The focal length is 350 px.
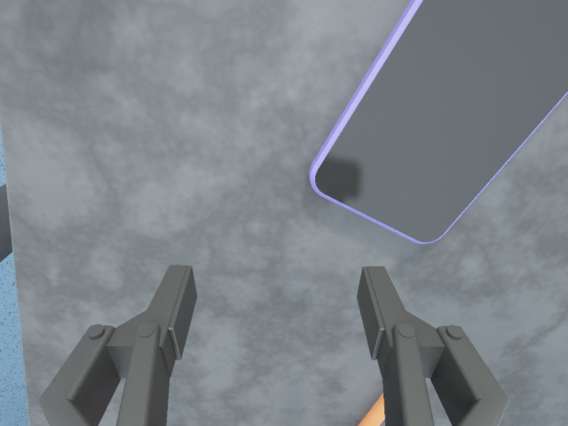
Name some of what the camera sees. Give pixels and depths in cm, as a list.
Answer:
- phone [444,111]: 14.7 cm

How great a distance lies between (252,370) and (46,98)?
0.626ft

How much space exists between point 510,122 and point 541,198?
0.175ft

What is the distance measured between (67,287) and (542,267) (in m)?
0.267

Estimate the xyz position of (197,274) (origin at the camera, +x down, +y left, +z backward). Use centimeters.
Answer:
(3.4, 4.8, -19.3)

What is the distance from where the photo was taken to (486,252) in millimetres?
192

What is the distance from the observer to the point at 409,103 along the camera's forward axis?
14.5cm

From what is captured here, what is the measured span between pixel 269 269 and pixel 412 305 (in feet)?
0.293

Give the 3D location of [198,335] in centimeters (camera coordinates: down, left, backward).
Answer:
(7.5, 5.3, -21.5)

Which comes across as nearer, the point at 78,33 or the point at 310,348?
the point at 78,33

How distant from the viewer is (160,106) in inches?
5.91

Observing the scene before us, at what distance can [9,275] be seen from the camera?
124.9 cm

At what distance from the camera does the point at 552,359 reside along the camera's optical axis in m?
0.235

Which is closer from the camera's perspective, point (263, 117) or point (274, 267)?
point (263, 117)

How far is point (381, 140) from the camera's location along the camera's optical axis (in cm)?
15.2

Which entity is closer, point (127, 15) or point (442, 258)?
point (127, 15)

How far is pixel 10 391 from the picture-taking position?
5.060ft

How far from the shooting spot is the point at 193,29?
137 mm
